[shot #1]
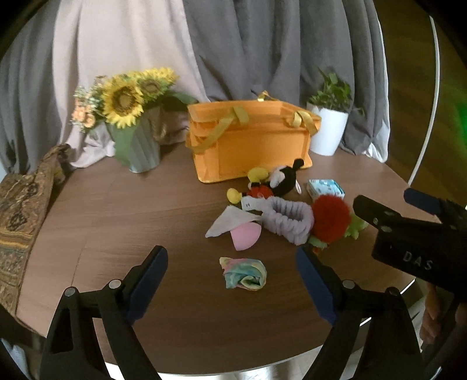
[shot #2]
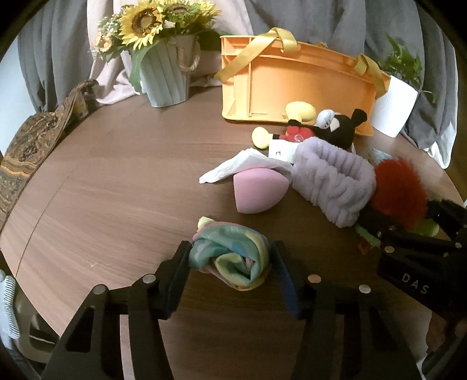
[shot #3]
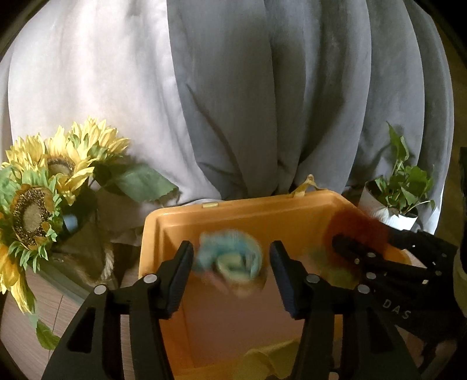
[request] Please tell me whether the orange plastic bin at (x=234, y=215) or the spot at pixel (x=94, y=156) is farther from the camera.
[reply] The orange plastic bin at (x=234, y=215)
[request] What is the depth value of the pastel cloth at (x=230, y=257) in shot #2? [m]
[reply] 0.100 m
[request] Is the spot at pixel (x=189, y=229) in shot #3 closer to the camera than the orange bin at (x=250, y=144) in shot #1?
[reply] Yes
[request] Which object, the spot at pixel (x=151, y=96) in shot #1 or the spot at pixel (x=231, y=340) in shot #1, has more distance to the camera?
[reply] The spot at pixel (x=151, y=96) in shot #1
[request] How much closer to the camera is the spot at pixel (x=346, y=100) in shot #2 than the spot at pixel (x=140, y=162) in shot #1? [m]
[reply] 0.198 m
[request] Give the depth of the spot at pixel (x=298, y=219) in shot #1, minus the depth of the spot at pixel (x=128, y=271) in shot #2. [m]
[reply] 0.134 m
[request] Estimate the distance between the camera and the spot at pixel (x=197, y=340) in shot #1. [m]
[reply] 0.160 m
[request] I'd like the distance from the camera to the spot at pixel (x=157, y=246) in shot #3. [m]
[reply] 0.165 m
